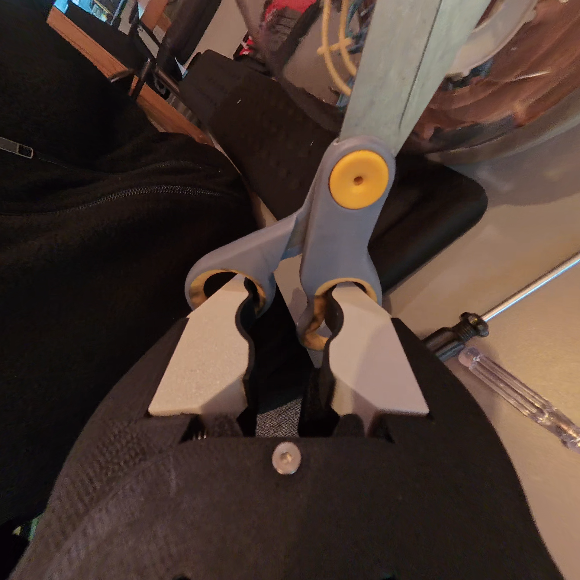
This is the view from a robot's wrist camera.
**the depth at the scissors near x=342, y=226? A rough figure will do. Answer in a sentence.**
The scissors near x=342, y=226 appear at a camera distance of 9 cm.

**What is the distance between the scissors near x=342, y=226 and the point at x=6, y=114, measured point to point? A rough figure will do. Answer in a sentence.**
The direct distance between the scissors near x=342, y=226 and the point at x=6, y=114 works out to 23 cm.

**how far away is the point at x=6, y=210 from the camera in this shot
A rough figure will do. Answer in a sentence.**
Along the camera's viewing axis, the point at x=6, y=210 is 15 cm out.

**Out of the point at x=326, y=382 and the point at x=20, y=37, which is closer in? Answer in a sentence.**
Comparing how far the point at x=326, y=382 and the point at x=20, y=37 are from the camera, the nearer is the point at x=326, y=382.

